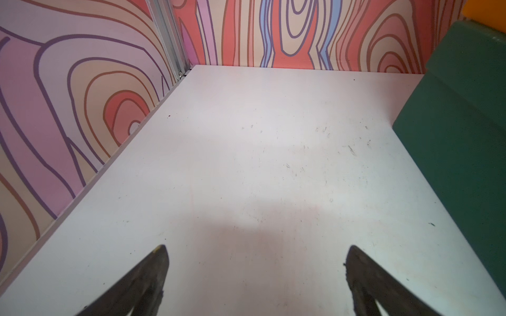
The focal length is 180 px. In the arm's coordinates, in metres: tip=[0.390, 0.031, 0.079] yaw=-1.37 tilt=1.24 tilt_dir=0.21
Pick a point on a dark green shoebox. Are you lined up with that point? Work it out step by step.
Dark green shoebox: pixel (450, 122)
Going straight down, the gripper lands at: (255, 283)
Gap right in the image ≈ 0.186 m
Gap up in the image ≈ 0.108 m
Image right, in the arm's axes = (cos(yaw), sin(yaw)) = (cos(-1.37), sin(-1.37)) = (0.199, -0.980)
Image up, in the arm's axes = (-sin(yaw), cos(yaw)) = (0.980, 0.199)
Move = gap right * image right + gap up * image up = 0.186 * (0.199, -0.980) + 0.108 * (0.980, 0.199) = (0.143, -0.161) m
New position = tip + move = (0.390, 0.031) + (0.143, -0.161) = (0.533, -0.130) m
Distance to move = sqrt(0.143^2 + (-0.161)^2) = 0.215 m
Lined up (within 0.02 m)? 0.215 >= 0.02, so no
